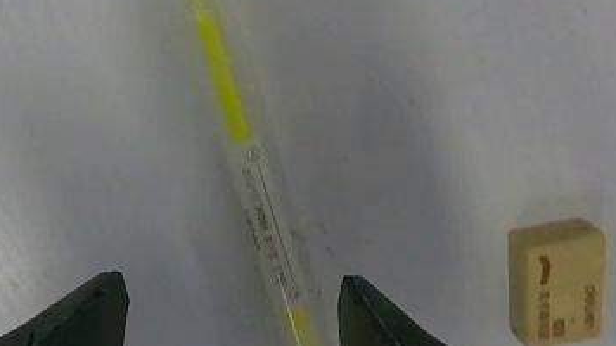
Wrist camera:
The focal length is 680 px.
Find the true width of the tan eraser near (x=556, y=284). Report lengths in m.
0.025 m
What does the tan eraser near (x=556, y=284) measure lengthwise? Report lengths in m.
0.035 m
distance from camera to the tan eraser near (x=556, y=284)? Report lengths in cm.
18.2 cm
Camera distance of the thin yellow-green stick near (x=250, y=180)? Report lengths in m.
0.175 m
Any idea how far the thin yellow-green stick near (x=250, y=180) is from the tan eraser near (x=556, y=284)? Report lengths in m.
0.087 m
